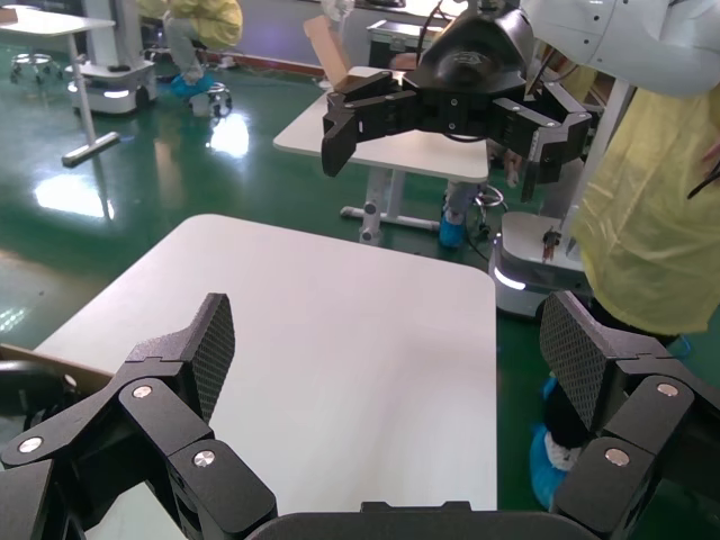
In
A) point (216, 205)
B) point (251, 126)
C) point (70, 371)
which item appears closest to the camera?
point (70, 371)

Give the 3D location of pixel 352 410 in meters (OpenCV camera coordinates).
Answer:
(-0.010, 0.176, 0.614)

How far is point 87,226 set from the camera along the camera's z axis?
235.8 centimetres

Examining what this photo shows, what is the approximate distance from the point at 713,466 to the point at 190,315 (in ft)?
2.290

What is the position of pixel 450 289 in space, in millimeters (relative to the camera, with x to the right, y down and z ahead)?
(156, 34, 851)

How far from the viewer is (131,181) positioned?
110.44 inches

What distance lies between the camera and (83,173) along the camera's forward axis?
2.824 meters

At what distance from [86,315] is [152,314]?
9.0 cm

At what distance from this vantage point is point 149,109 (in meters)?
3.875

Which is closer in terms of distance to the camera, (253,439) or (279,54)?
(253,439)

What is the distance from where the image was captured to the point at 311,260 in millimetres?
876

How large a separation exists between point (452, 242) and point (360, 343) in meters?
1.868

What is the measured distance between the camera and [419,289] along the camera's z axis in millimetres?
841

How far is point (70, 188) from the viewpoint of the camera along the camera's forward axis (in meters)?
2.672

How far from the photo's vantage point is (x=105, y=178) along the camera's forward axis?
2.813 metres

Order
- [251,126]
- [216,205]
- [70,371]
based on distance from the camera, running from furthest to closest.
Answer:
1. [251,126]
2. [216,205]
3. [70,371]

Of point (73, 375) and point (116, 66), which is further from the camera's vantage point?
point (116, 66)

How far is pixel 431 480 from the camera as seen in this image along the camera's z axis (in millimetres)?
544

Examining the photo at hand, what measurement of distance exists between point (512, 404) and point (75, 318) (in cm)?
148.2

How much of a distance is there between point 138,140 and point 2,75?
209.4cm

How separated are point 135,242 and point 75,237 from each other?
28.3 cm

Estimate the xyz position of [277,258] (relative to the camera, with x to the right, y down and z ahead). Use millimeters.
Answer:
(-147, -21, 869)

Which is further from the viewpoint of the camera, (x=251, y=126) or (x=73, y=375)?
(x=251, y=126)
